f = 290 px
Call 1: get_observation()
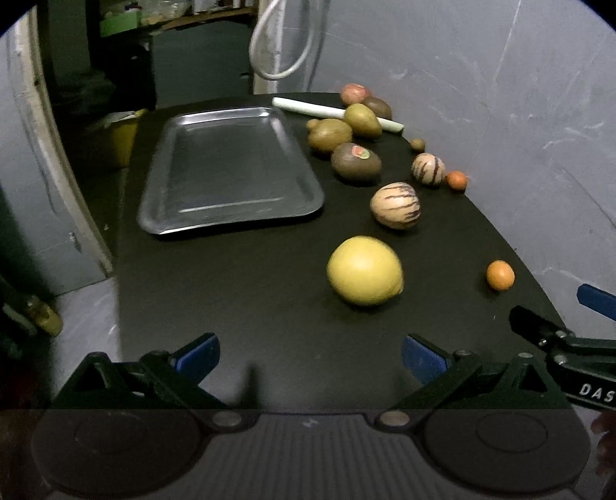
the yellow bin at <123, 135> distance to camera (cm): 128.7
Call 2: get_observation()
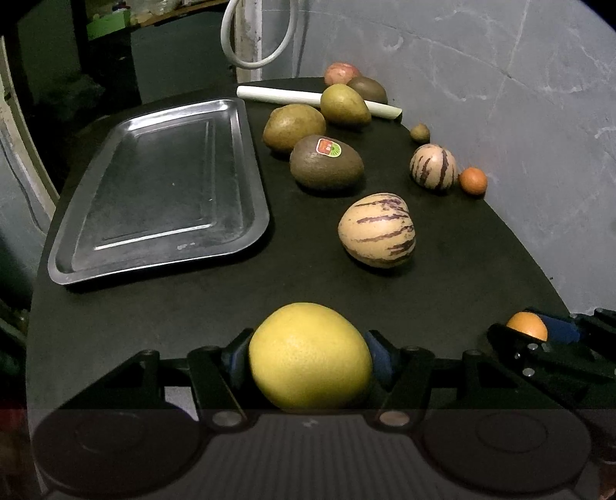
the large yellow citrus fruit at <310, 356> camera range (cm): 11.4
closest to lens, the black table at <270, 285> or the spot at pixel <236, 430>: spot at pixel <236, 430>
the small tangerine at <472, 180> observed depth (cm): 26.5
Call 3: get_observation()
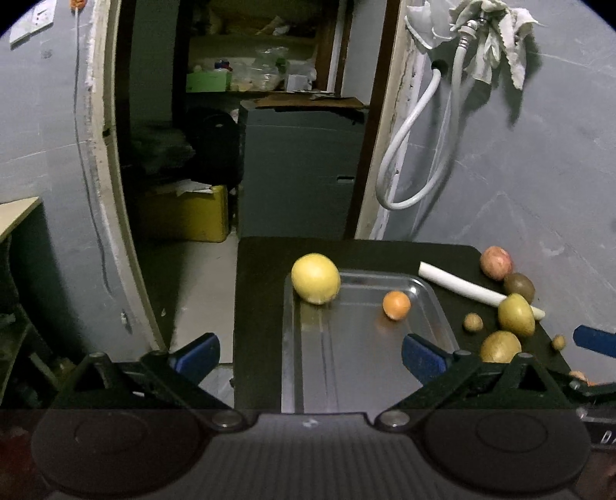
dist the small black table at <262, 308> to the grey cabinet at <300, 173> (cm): 81.6
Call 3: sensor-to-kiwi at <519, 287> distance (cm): 38.1
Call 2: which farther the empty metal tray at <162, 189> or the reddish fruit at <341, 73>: reddish fruit
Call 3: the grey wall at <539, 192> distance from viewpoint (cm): 36.7
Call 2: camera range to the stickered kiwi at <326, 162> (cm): 22.3
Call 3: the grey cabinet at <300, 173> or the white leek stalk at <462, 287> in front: white leek stalk
